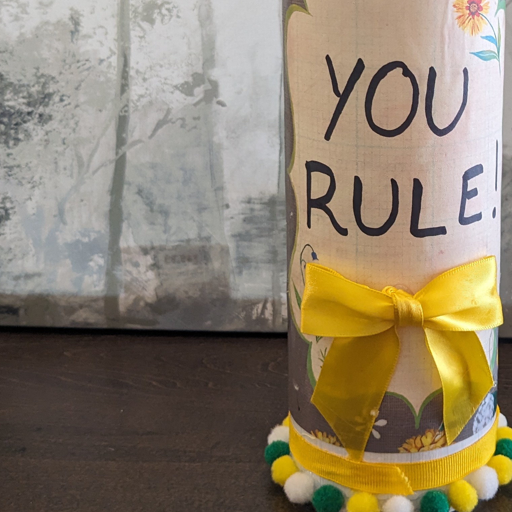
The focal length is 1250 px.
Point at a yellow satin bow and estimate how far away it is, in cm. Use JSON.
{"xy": [379, 343], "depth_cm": 42.5}
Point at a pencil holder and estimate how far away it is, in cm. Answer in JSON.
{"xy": [395, 152], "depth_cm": 41.5}
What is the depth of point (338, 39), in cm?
41.1
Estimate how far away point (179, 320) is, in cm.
55.7
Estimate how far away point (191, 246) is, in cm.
55.0
